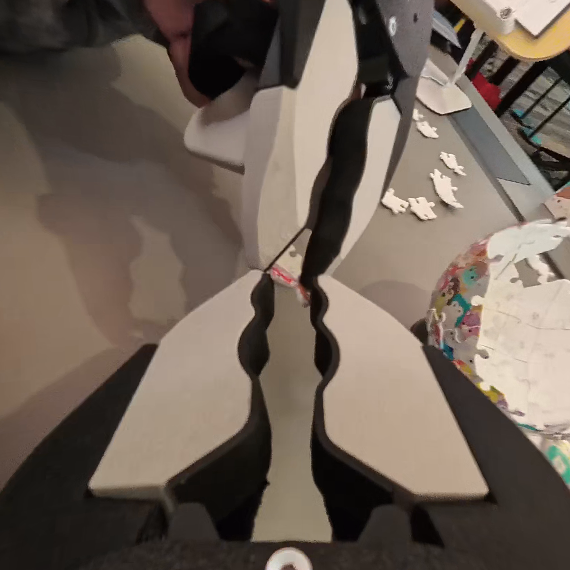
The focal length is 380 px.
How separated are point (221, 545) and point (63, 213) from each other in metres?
0.217

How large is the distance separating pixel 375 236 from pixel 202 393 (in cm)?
28.1

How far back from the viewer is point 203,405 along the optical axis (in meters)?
0.076

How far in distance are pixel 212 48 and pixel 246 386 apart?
0.392 feet

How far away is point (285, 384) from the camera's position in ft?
0.708

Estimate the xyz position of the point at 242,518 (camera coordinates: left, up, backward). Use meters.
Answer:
(0.019, -0.107, -0.166)

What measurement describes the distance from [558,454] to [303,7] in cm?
33.5

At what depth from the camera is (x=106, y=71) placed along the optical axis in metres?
0.303

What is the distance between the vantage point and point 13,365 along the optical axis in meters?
0.165

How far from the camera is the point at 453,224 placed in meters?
0.408

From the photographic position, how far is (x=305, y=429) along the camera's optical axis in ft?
0.671

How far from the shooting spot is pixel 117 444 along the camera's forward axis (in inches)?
2.68

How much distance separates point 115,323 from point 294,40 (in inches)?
5.88

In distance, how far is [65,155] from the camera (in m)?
0.241

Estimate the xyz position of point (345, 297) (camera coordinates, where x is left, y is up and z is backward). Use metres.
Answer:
(-0.018, -0.004, -0.111)

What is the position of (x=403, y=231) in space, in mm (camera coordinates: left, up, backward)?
(-110, 47, -357)

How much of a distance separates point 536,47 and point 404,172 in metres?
0.230

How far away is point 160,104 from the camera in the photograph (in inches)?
12.17
